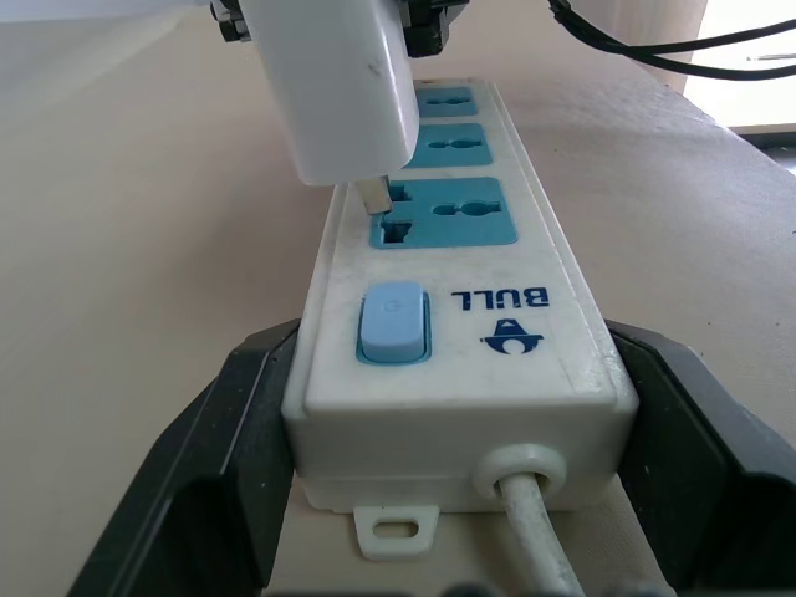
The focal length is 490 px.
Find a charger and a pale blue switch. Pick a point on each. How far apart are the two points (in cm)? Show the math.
Charger: pixel (333, 81), depth ≈ 8.5 cm
Pale blue switch: pixel (394, 321), depth ≈ 8.8 cm
Difference across the image ≈ 4.3 cm
Depth difference = 8.8 − 8.5 = 0.3 cm
Straight-line distance = √(difference across the image² + depth difference²) = √(4.3² + 0.3²) = 4.3 cm
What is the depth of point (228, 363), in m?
0.081
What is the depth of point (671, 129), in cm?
24.3
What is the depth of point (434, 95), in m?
0.199
